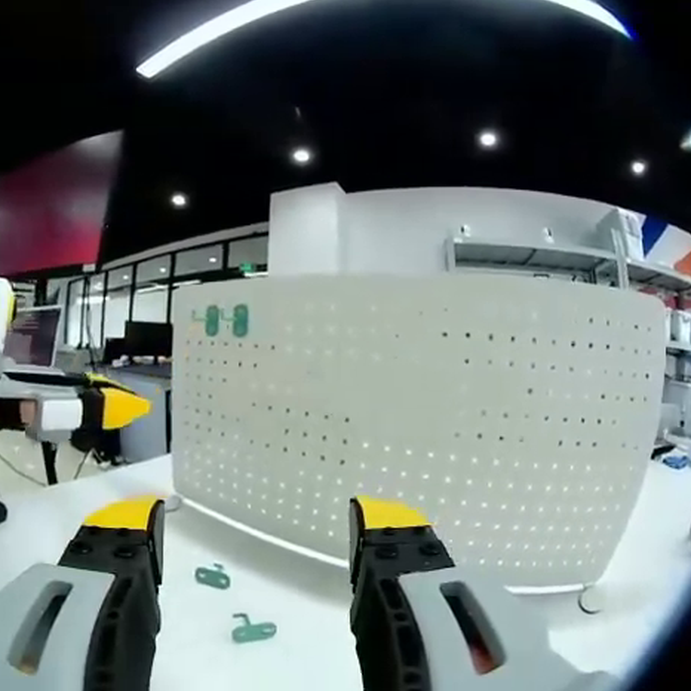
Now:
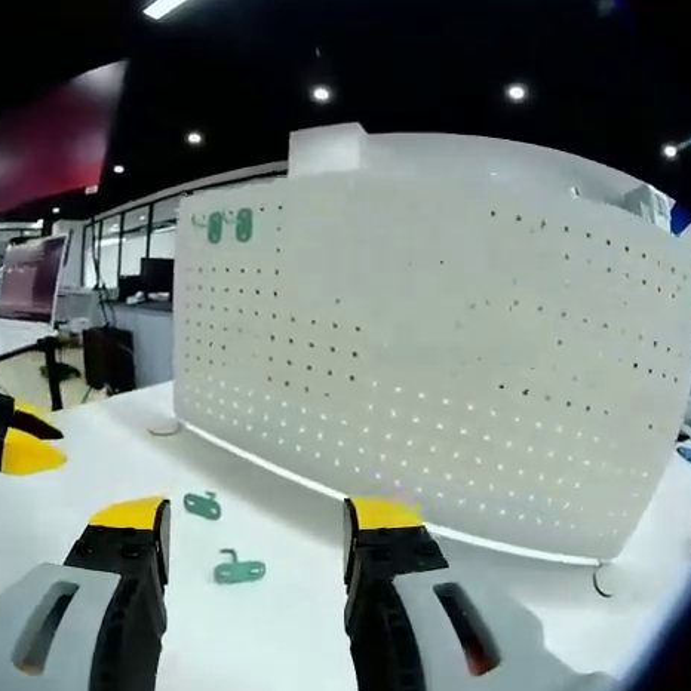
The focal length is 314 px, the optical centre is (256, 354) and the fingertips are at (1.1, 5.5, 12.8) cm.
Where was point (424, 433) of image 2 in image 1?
[412, 485]
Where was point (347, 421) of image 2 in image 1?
[341, 487]
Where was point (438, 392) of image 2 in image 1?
[423, 447]
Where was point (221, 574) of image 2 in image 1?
[234, 635]
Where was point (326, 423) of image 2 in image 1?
[321, 498]
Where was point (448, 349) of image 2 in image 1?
[430, 417]
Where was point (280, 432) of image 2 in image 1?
[278, 508]
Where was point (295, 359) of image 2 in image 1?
[292, 442]
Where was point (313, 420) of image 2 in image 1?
[308, 497]
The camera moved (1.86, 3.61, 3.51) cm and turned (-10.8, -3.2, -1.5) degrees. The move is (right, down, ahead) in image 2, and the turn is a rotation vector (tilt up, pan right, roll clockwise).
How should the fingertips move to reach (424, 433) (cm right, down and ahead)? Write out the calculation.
Same point in image 1: (412, 485)
Lens distortion: too large to triangulate
Estimated depth ≈ 27.1 cm
Right of the camera ≈ 16.7 cm
Down from the camera ≈ 7.8 cm
Offset = (right, down, depth) - fingertips = (16.7, 7.8, 27.1) - (1.1, 5.5, 12.8) = (15.6, 2.3, 14.3) cm
Between the fingers? no
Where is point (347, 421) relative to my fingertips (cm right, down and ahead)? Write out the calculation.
Same point in image 1: (341, 487)
Lens distortion: too large to triangulate
Estimated depth ≈ 32.4 cm
Right of the camera ≈ 9.9 cm
Down from the camera ≈ 7.3 cm
Offset = (right, down, depth) - fingertips = (9.9, 7.3, 32.4) - (1.1, 5.5, 12.8) = (8.8, 1.8, 19.6) cm
Between the fingers? no
